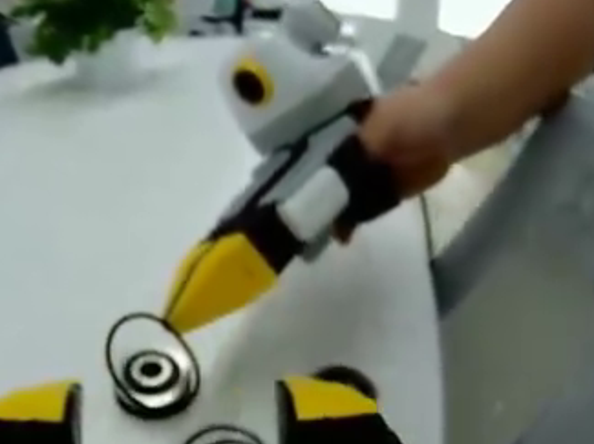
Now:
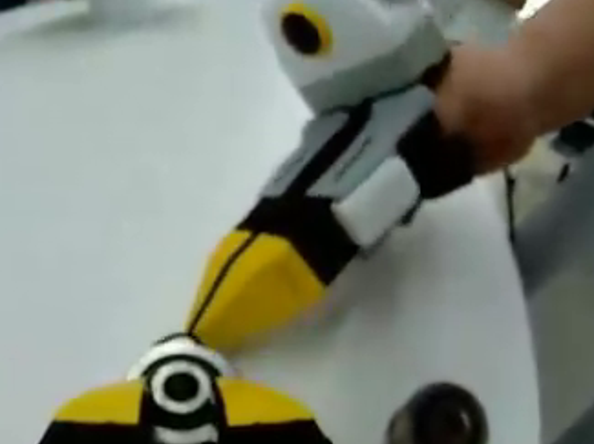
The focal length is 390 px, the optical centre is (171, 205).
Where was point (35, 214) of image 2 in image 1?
[47, 251]
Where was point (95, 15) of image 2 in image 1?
[85, 79]
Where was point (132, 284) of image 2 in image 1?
[121, 296]
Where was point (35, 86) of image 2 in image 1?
[37, 147]
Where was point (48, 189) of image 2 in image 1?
[56, 232]
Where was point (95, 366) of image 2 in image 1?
[97, 348]
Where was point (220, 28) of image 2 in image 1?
[195, 89]
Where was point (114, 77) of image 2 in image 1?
[103, 140]
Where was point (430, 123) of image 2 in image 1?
moved
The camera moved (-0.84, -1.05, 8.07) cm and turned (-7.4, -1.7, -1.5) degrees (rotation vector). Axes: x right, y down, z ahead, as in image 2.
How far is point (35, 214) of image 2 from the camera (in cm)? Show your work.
Match in image 1: (47, 251)
Lens distortion: small
With the camera's turn undone = (47, 251) rotated by (7.4, 1.7, 1.5) degrees = (60, 197)
Parallax in x = 60 - 35 = 25 px
Pixels from centre = 60 - 171 = -111 px
Depth = (focal length * move right - pixels from centre * move ahead) / parallax = (390 * (-0.84) - (-111) * 8.07) / 25 = (-327.6 - (-895.77)) / 25 = 568.17 / 25 = 22.7 cm
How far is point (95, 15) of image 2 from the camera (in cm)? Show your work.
Match in image 1: (85, 79)
Lens distortion: too large to triangulate
Estimated depth: about 71.2 cm
